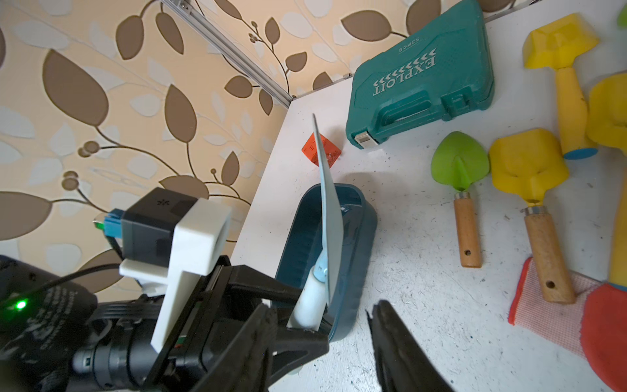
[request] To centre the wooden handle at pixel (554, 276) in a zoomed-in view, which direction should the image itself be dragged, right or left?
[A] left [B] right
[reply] A
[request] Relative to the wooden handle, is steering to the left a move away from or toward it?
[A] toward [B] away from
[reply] B
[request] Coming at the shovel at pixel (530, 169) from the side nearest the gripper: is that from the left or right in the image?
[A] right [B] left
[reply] B
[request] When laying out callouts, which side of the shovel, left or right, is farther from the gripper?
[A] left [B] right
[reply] B
